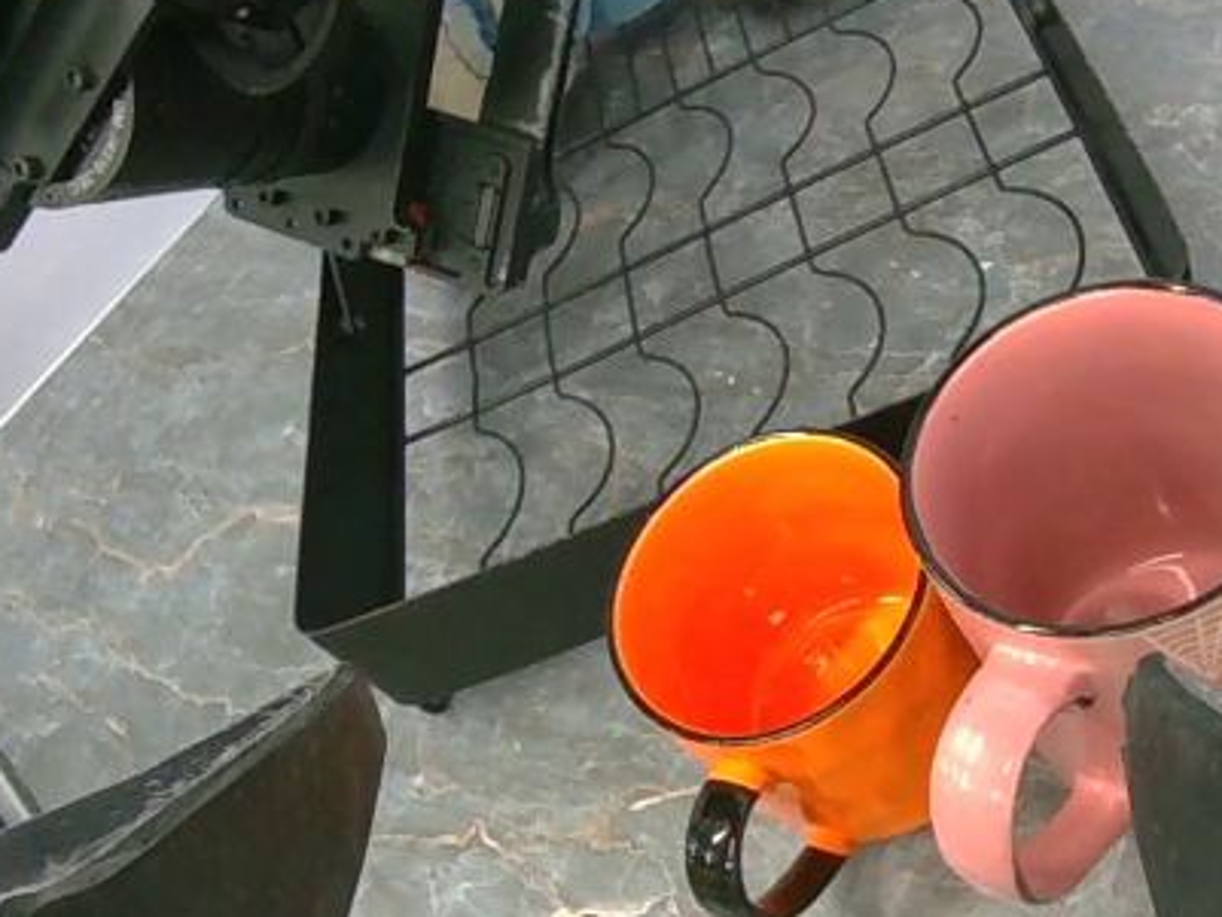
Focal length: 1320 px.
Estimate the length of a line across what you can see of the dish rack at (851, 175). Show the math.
Physical size ≈ 30.4 cm
Edges: (301, 508), (1070, 36)
Apparent size = sqrt((1070 - 301)^2 + (508 - 36)^2) = 902 px
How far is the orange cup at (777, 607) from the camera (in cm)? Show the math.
Physical size ≈ 11.0 cm
Edges: (725, 454), (857, 843)
Apparent size = sqrt((857 - 725)^2 + (843 - 454)^2) = 411 px
Depth = focal length * physical size / apparent size = 1320 * 11.0 / 411 = 35.3 cm
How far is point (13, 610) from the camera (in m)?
0.603
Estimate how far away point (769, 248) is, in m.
0.512
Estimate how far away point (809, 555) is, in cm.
37.3
